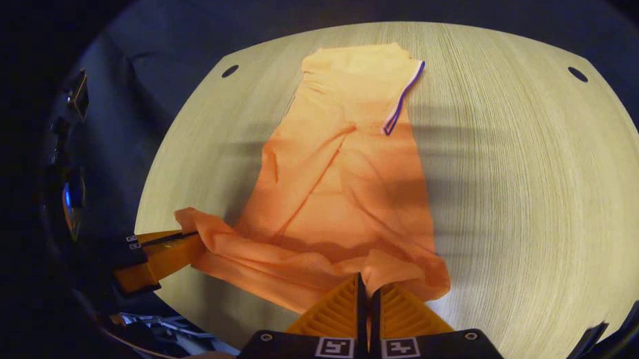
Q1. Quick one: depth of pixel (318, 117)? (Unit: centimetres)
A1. I'd estimate 29.7 centimetres.

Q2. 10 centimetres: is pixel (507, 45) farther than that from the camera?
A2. Yes.

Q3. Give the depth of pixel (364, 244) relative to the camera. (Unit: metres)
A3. The camera is 0.201 metres from pixel (364, 244).

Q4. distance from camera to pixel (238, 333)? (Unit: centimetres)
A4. 21.3 centimetres from the camera.

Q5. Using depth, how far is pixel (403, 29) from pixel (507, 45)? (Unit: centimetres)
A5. ~24.1 centimetres

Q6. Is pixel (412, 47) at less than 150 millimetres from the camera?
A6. No.

